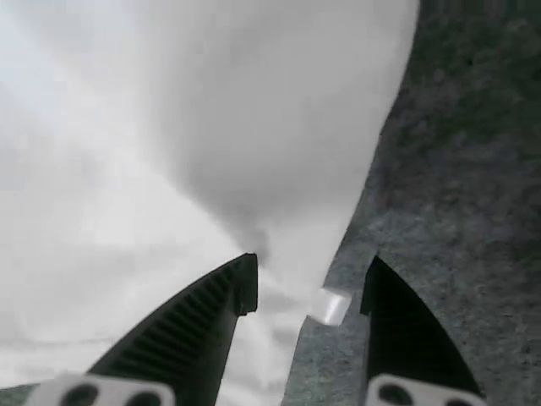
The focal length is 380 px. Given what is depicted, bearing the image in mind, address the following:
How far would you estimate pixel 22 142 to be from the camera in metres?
0.122

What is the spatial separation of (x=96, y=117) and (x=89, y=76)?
0.040 ft

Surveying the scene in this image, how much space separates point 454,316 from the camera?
168mm

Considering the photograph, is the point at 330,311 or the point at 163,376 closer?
the point at 163,376

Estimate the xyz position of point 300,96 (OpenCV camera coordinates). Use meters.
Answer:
(0.007, -0.032, 0.115)

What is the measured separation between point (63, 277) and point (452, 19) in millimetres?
155

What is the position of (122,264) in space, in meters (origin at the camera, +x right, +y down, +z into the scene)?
(-0.057, 0.022, 0.139)

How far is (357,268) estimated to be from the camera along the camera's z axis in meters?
0.153

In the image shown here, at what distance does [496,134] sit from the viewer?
12.4cm

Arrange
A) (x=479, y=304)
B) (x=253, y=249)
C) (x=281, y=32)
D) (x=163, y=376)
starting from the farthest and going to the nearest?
(x=479, y=304) > (x=253, y=249) > (x=281, y=32) > (x=163, y=376)

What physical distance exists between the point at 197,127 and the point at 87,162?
0.040 meters

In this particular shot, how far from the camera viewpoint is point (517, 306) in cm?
16.5

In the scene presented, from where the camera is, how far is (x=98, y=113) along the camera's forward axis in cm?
11.8

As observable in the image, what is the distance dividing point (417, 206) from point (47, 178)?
12.8 cm

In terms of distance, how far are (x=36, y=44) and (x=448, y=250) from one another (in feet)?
0.508

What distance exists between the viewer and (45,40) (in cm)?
10.9

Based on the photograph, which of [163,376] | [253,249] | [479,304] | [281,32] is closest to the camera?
[163,376]

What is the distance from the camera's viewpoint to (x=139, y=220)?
13.1cm

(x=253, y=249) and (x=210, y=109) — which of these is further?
(x=253, y=249)

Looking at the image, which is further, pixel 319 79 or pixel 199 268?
pixel 199 268

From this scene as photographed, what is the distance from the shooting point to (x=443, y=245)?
147 mm

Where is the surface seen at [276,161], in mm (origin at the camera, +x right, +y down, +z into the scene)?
(-1, -13, 124)

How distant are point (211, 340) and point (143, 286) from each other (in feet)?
0.204
